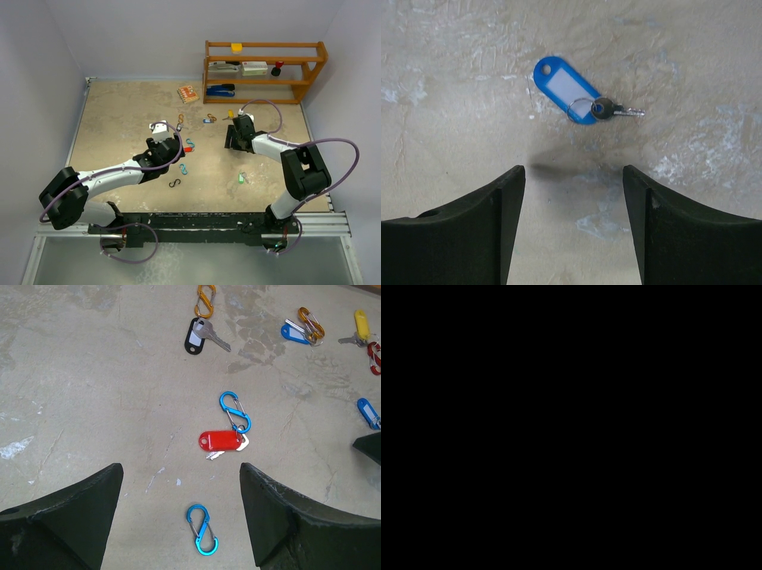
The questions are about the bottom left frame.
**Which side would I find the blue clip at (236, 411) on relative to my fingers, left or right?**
right

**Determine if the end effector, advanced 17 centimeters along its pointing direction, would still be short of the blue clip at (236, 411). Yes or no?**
no

